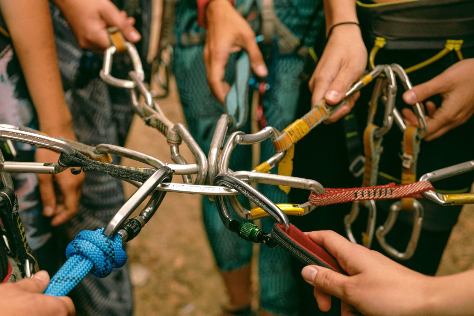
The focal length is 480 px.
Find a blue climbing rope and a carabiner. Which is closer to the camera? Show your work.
Blue climbing rope: at (87, 260), depth ≈ 41.8 cm
Carabiner: at (145, 158), depth ≈ 47.8 cm
Compare the depths: 41.8 < 47.8
Closer to the camera: blue climbing rope
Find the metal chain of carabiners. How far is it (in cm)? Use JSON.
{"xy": [142, 90], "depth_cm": 58.7}
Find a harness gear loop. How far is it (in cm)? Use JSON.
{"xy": [423, 64], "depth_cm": 57.9}
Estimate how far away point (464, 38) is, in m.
0.559
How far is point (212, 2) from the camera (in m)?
0.659
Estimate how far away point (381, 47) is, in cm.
58.2
